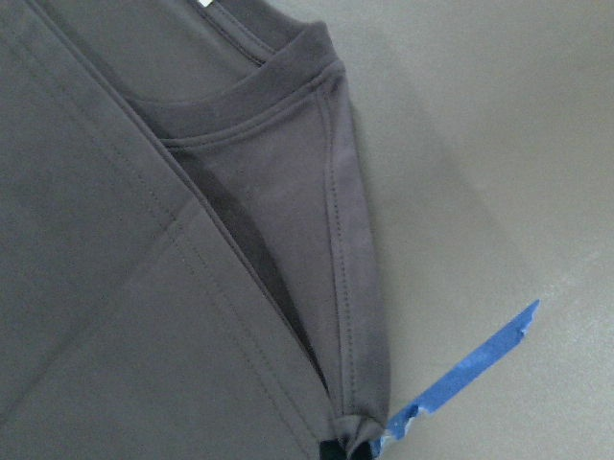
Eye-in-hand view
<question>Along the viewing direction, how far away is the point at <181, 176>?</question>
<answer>210 mm</answer>
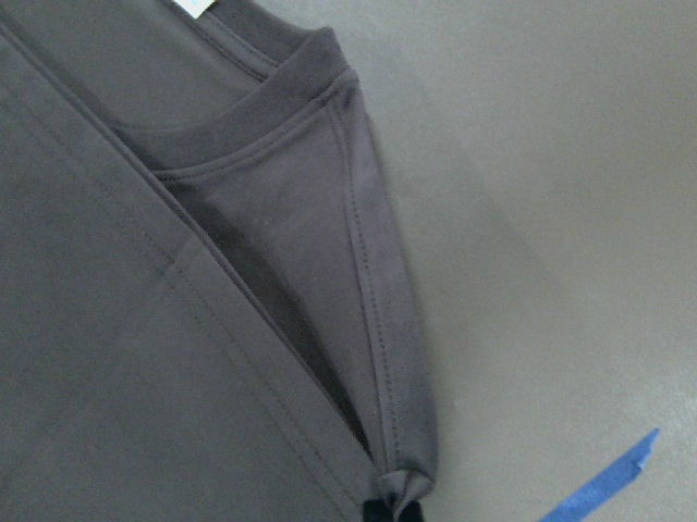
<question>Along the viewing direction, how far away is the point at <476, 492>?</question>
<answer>193 mm</answer>
